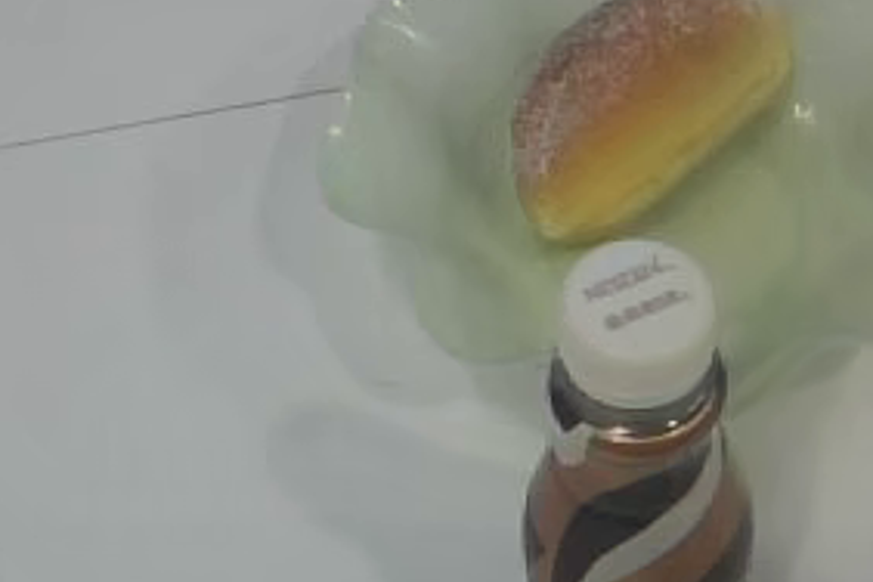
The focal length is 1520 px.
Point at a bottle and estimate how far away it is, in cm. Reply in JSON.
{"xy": [639, 512], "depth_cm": 33.0}
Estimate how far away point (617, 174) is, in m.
0.476
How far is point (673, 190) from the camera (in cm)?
51.8
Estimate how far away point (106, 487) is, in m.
0.459
